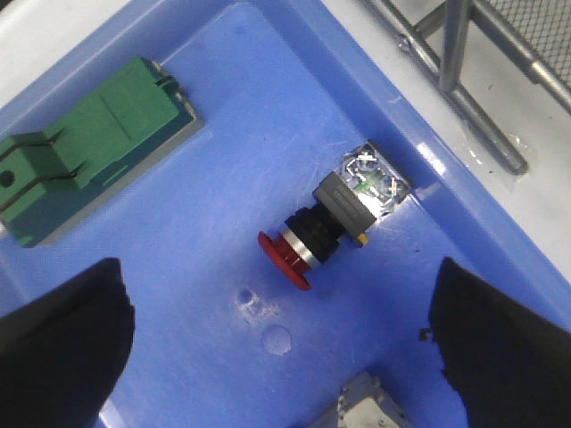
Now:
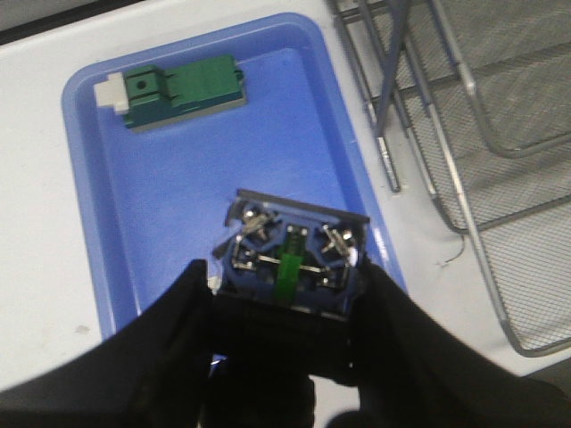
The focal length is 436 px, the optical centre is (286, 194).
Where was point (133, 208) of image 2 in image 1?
hidden
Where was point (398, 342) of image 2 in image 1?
on the gripper
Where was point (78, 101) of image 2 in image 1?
out of view
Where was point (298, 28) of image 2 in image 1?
out of view
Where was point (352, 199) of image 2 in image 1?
[451, 220]
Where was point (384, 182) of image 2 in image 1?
[490, 163]
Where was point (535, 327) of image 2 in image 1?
out of view
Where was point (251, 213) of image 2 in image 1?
moved
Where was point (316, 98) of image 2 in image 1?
[314, 67]
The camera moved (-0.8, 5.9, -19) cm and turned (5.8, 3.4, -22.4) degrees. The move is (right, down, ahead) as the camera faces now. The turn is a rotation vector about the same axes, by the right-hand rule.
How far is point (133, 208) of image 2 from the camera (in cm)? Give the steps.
Same point in image 1: hidden, so can't triangulate
Depth: about 42.8 cm
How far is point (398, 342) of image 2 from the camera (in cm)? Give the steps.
Same point in image 1: it moves with the camera, so can't triangulate
Depth: about 8.4 cm
